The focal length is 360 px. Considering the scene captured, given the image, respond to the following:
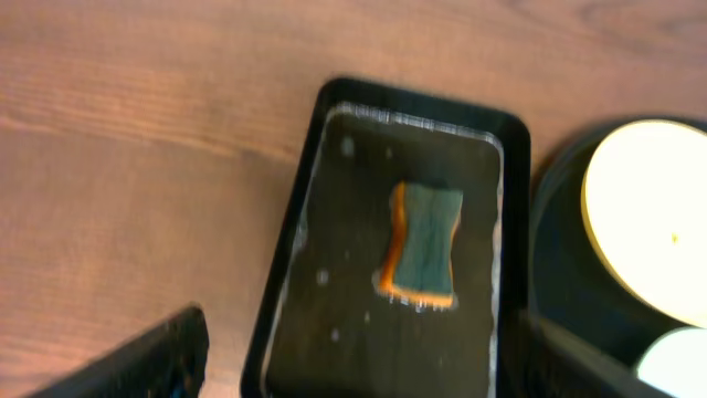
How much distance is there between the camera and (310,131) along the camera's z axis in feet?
1.00

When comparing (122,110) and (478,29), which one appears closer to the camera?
(122,110)

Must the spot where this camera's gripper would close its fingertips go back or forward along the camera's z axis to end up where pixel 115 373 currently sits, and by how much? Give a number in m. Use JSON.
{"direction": "back", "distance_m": 0.033}

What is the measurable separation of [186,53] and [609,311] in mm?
450

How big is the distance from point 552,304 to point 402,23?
31.3 cm

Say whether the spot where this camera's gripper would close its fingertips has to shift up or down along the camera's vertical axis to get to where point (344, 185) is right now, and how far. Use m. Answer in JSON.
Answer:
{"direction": "up", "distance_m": 0.046}

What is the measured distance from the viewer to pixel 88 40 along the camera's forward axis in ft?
1.12

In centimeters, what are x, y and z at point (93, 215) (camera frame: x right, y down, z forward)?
(-21.3, 1.2, 28.9)

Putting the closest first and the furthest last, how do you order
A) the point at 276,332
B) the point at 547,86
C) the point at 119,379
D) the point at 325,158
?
1. the point at 119,379
2. the point at 276,332
3. the point at 325,158
4. the point at 547,86

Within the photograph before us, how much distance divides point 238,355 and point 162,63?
0.906ft

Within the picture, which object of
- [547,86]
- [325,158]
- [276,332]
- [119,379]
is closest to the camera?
[119,379]

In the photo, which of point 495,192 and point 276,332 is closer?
point 276,332

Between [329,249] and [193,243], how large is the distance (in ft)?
0.36

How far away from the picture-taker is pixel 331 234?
29.7 cm

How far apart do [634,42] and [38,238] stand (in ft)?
2.04

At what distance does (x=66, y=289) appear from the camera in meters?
0.27

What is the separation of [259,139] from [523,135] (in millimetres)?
232

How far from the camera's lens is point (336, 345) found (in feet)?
0.89

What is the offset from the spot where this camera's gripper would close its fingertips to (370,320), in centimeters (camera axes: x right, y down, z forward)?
(1.2, 6.0, 18.4)

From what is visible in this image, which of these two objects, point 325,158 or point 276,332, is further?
point 325,158

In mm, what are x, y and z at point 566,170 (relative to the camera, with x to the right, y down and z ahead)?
(195, -27, 331)

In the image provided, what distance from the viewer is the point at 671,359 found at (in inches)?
11.14

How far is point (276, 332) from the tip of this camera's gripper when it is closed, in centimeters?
19.5

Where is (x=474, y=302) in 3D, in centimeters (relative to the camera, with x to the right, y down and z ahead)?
(9.7, 8.3, 29.1)

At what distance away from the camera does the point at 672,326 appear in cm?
30.0

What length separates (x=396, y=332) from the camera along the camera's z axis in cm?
27.8

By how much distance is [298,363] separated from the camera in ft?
0.86
